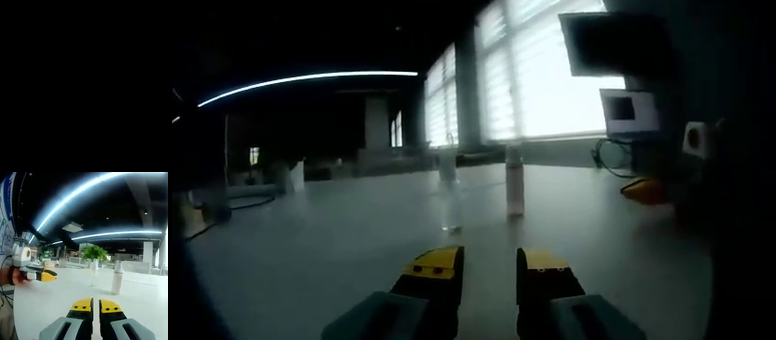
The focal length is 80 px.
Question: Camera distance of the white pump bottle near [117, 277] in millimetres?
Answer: approx. 252 mm

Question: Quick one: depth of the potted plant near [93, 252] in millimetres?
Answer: approx. 972 mm

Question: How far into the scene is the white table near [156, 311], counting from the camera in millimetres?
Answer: approx. 99 mm

